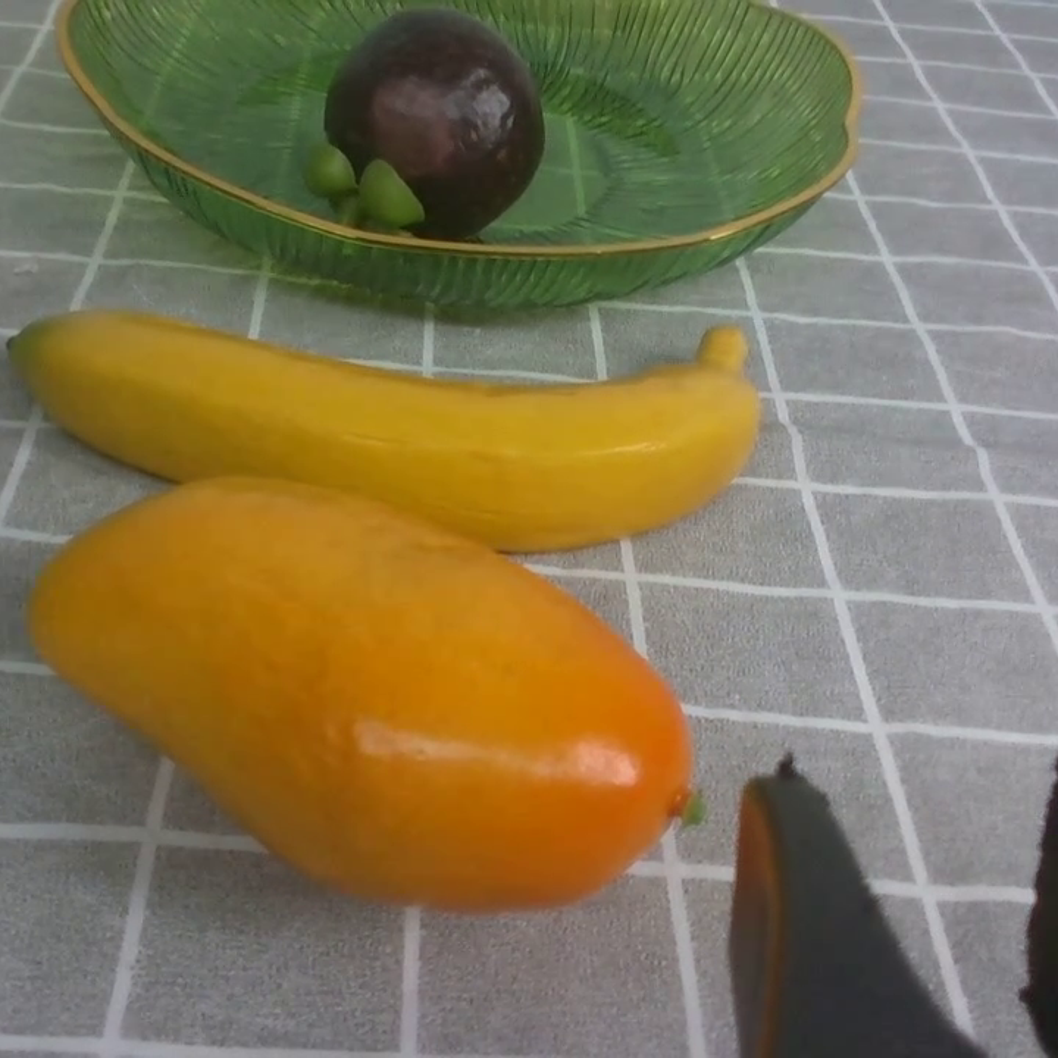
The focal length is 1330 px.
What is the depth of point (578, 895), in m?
0.210
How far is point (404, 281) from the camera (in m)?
0.356
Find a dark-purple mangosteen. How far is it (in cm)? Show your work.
Pixel: (423, 166)
Opposite edges: (327, 97), (542, 155)
Span in pixels = sqrt((542 - 327)^2 + (155 - 97)^2) = 223 px
Real span: about 6.3 cm
Depth = focal length * real span / span in pixels = 1330 * 6.3 / 223 = 37.6 cm
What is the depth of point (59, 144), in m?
0.430
